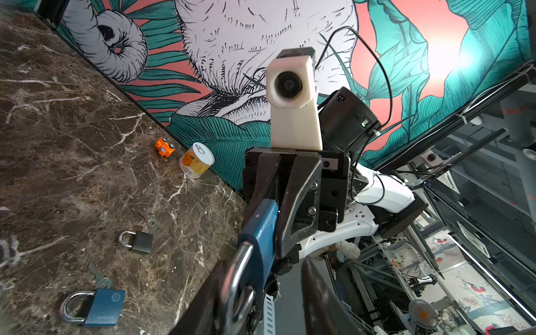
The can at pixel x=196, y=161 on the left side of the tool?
Yes
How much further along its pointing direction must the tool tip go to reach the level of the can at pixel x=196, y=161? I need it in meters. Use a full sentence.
Along the gripper's pointing direction, the can at pixel x=196, y=161 lies ahead of the fingertips by 0.393 meters.
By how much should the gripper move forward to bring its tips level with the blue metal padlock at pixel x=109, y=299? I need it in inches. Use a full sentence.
In the gripper's forward direction, the gap from the tips to the blue metal padlock at pixel x=109, y=299 measures 3.4 inches.
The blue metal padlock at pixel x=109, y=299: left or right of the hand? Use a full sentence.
With the gripper as reference, the blue metal padlock at pixel x=109, y=299 sits to the left.
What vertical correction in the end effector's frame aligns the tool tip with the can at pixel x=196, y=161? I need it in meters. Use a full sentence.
The up/down move of the end effector in its own frame that lines it up with the can at pixel x=196, y=161 is 0.137 meters down.
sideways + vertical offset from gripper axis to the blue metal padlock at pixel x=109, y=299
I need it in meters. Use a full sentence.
The in-plane displacement from the gripper axis to the blue metal padlock at pixel x=109, y=299 amounts to 0.199 meters to the left and 0.174 meters down.
